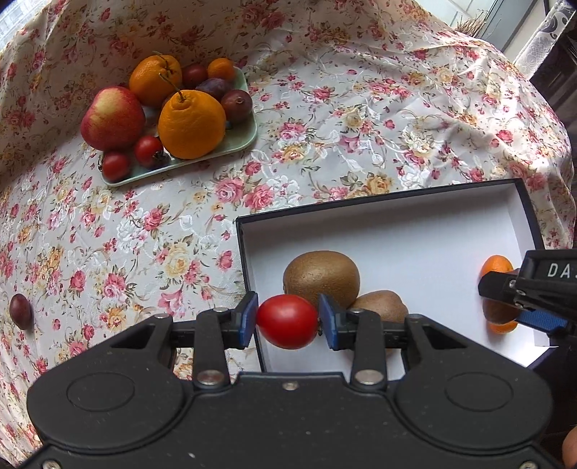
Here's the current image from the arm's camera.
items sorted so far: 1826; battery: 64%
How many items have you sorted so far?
I have sorted 1826 items so far.
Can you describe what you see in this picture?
Your gripper is at a round red item over a white box with a dark rim, with a tray of fruit nearby on a floral cloth and another black gripper at the right.
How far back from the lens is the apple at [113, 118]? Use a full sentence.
The camera depth at the apple at [113, 118] is 8.0 inches.
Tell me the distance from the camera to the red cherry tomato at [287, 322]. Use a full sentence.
The distance between the lens and the red cherry tomato at [287, 322] is 5.0 inches.
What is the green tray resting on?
The green tray is resting on a floral tablecloth.
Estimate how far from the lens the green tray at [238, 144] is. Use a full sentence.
The green tray at [238, 144] sits 10.3 inches from the camera.
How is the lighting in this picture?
Bright and fairly even.
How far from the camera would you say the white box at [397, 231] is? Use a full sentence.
Measured from the camera, the white box at [397, 231] is 9.4 inches away.
